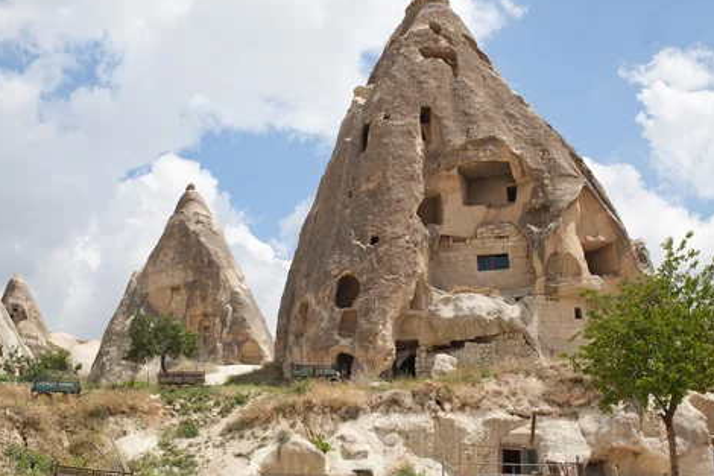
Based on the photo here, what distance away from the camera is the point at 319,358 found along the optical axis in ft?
97.2

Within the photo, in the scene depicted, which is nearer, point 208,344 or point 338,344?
point 338,344

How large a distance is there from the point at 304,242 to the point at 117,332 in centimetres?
1291

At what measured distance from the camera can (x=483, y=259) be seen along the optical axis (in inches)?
1279

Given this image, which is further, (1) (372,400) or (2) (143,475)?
(1) (372,400)

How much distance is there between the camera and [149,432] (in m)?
21.0

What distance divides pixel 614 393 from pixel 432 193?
68.1 ft

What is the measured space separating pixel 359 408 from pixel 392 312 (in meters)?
7.63

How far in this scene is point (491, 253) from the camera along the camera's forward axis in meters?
32.4

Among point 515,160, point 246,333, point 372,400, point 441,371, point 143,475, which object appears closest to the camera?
point 143,475

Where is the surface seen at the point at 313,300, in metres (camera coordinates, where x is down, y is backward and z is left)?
(2.40, -31.31, 1.67)

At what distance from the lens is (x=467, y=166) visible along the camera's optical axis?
33541mm

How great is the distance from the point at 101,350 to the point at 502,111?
24139mm

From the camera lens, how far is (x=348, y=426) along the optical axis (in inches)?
830

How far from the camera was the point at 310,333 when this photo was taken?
30322 millimetres

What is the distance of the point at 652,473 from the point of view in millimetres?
20807

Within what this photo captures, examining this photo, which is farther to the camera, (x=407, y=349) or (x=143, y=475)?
(x=407, y=349)

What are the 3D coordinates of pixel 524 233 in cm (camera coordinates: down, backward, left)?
(-17, -3189, -654)

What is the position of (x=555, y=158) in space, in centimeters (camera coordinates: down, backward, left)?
(-318, -3305, -799)

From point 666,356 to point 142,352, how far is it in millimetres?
25545

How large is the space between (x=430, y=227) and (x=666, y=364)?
2078cm

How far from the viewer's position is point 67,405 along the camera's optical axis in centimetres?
2071

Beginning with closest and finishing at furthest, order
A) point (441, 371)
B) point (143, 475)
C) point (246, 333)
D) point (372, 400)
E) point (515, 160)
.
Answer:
point (143, 475) → point (372, 400) → point (441, 371) → point (515, 160) → point (246, 333)
